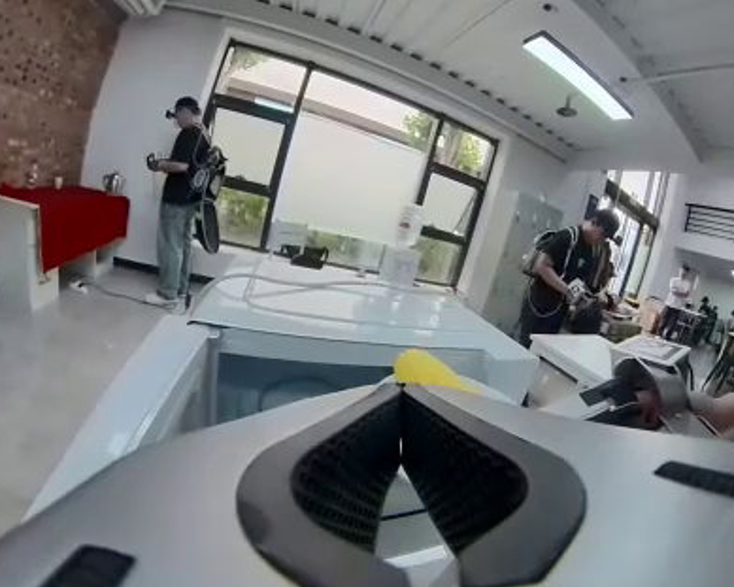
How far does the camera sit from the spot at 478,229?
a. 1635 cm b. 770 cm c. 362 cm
c
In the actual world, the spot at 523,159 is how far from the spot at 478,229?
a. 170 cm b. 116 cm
b
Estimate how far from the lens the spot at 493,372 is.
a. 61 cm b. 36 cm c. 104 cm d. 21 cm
b
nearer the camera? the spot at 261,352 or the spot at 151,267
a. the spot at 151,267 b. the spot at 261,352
b
